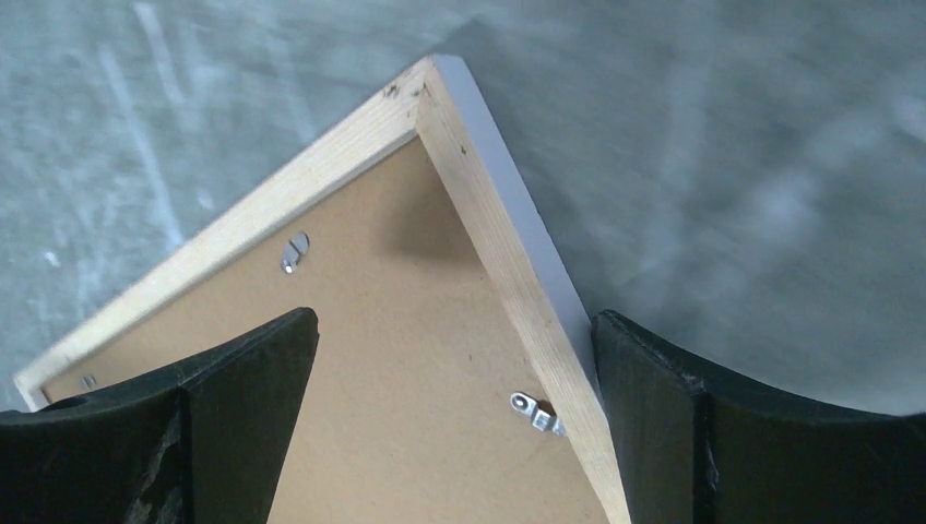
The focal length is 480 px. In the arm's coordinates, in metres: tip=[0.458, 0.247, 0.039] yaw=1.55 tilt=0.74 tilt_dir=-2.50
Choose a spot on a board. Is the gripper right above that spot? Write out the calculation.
Board: at (429, 277)
Spot straight below the gripper: (476, 303)
Offset right in the picture ≈ -0.019 m
Offset up in the picture ≈ 0.006 m
Picture right, in the arm's axes = (cos(yaw), sin(yaw)) = (cos(1.55), sin(1.55)) = (0.021, 1.000)
Picture up, in the arm's axes = (-sin(yaw), cos(yaw)) = (-1.000, 0.021)
Move = offset right × picture right + offset up × picture up = -0.019 × (0.021, 1.000) + 0.006 × (-1.000, 0.021) = (-0.006, -0.019) m
New position = tip + move = (0.458, 0.247) + (-0.006, -0.019) = (0.452, 0.228) m
Length of the move = √((-0.006)² + (-0.019)²) = 0.01992 m
Lined up (within 0.02 m)? 0.01992 < 0.02, so yes
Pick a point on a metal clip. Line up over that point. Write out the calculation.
Metal clip: at (545, 420)
Spot straight below the gripper: (476, 303)
Offset right in the picture ≈ 0.027 m
Offset up in the picture ≈ -0.038 m
Picture right, in the arm's axes = (cos(yaw), sin(yaw)) = (cos(1.55), sin(1.55)) = (0.021, 1.000)
Picture up, in the arm's axes = (-sin(yaw), cos(yaw)) = (-1.000, 0.021)
Move = offset right × picture right + offset up × picture up = 0.027 × (0.021, 1.000) + (-0.038) × (-1.000, 0.021) = (0.039, 0.026) m
New position = tip + move = (0.458, 0.247) + (0.039, 0.026) = (0.497, 0.273) m
Length of the move = √(0.039² + 0.026²) = 0.047 m
Lined up to begin with (within 0.02 m)? 0.047 ≥ 0.02, so no
